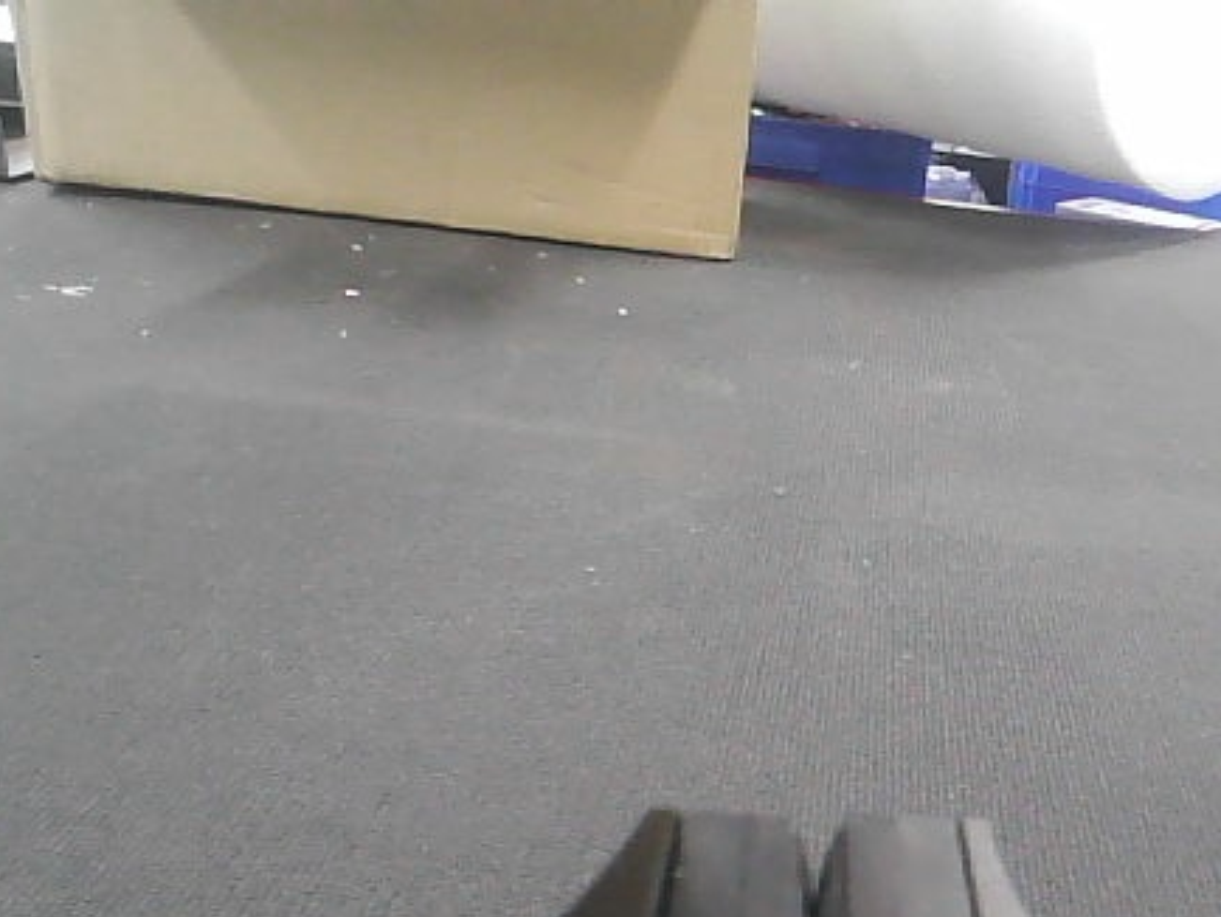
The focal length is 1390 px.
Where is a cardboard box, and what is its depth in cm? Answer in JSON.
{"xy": [558, 119], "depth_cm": 92.1}
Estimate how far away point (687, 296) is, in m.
0.850
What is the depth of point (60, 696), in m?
0.376
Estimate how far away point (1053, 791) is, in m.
0.387
